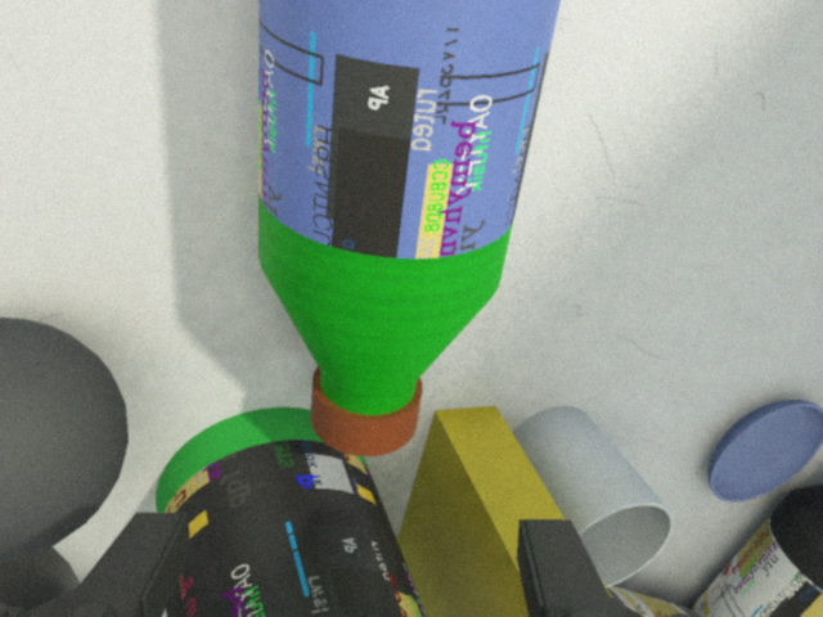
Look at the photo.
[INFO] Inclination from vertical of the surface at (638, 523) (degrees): 4
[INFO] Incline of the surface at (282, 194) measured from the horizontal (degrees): 68
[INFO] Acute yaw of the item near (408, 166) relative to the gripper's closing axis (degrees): 84
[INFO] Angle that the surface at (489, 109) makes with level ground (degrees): 16
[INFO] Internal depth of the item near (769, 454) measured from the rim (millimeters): 7
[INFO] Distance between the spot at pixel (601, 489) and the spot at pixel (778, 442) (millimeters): 143
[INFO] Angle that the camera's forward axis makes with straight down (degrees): 41
